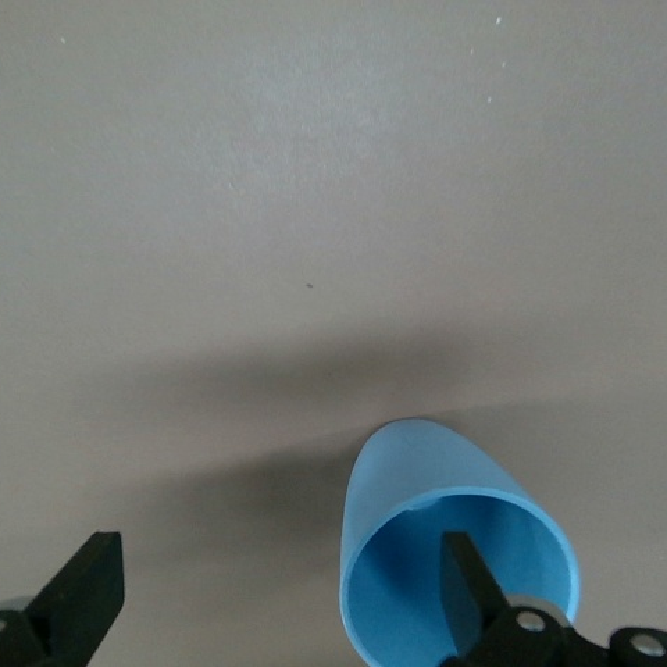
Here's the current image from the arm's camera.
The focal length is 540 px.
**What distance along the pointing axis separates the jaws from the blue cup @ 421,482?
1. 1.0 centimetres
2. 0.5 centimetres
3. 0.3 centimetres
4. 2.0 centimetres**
4

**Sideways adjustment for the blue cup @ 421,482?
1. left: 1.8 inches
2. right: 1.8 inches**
2

